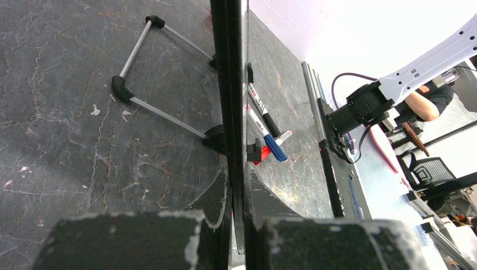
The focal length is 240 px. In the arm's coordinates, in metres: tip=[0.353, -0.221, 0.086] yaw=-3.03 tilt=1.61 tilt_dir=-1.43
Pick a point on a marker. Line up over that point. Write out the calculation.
Marker: pixel (277, 152)
Going straight down, the gripper lands at: (175, 213)
Error right in the image: about 0.121 m
Error up in the image: about 0.117 m
Image right, in the arm's axes = (cos(yaw), sin(yaw)) = (cos(-3.03), sin(-3.03)) = (-0.994, -0.111)
Image up, in the arm's axes = (-sin(yaw), cos(yaw)) = (0.111, -0.994)
Move = error right * image right + error up * image up = 0.121 * (-0.994, -0.111) + 0.117 * (0.111, -0.994) = (-0.107, -0.130) m
New position = tip + move = (0.353, -0.221) + (-0.107, -0.130) = (0.246, -0.351) m
Distance to move = sqrt((-0.107)^2 + (-0.130)^2) = 0.168 m
Lined up to begin with (within 0.02 m)? 0.168 >= 0.02, so no
